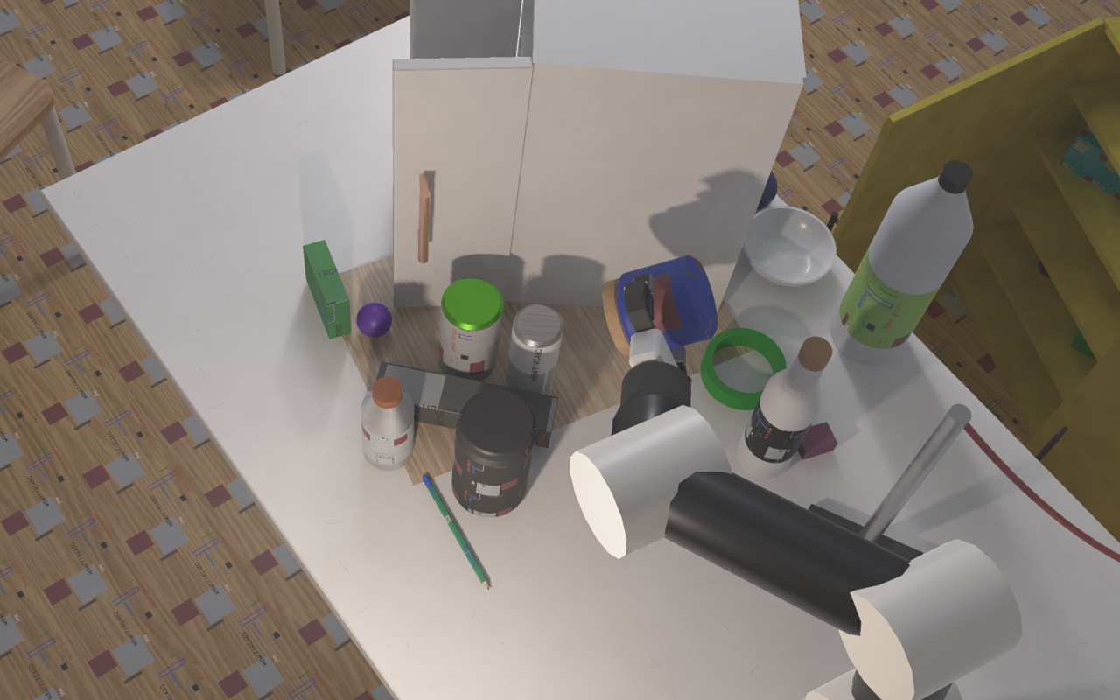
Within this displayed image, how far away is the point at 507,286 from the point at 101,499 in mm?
1159

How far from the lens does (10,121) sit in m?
2.226

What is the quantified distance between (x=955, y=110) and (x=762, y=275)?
70.9 cm

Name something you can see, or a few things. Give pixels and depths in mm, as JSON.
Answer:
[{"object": "ball", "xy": [374, 319], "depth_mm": 1526}, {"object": "can", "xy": [534, 349], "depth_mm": 1425}]

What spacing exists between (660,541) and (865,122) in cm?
179.8

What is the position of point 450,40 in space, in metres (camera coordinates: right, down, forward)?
(-0.125, -0.353, 1.570)

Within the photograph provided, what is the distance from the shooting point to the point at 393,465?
146.5cm

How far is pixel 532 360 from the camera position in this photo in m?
1.444

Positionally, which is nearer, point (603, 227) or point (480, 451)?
point (480, 451)

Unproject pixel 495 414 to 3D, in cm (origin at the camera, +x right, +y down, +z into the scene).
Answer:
(-6.3, 6.3, 135.5)

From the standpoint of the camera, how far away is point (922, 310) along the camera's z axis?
1.518 metres

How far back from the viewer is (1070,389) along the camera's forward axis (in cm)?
253.3

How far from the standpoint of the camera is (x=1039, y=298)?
263.2 cm

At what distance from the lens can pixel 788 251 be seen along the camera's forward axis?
1.676m

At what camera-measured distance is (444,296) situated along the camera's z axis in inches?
57.20

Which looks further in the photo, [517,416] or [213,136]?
[213,136]

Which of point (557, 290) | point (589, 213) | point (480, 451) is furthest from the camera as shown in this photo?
point (557, 290)

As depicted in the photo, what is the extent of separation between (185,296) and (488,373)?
14.08 inches
